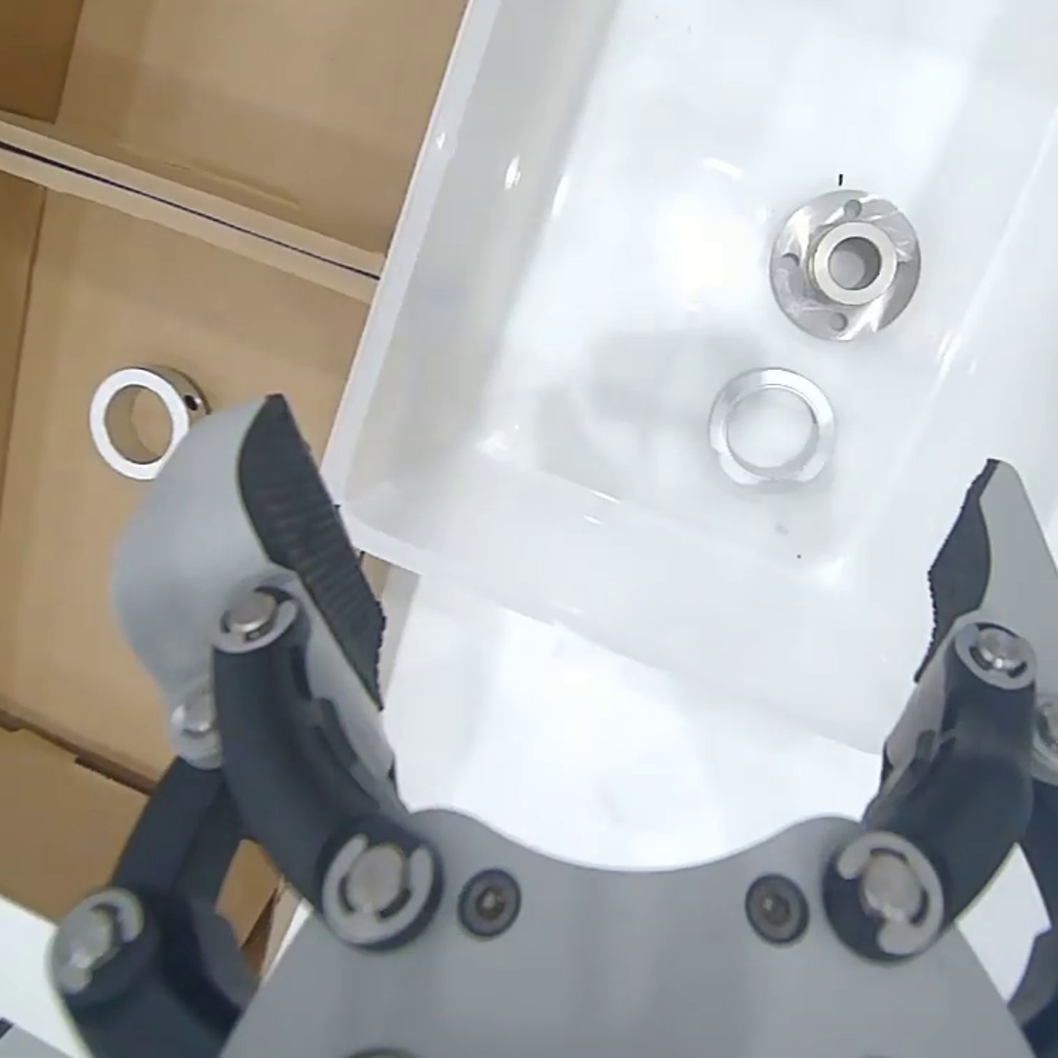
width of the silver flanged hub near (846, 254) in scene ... 5.4 centimeters.
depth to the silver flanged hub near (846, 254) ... 24.6 centimeters.
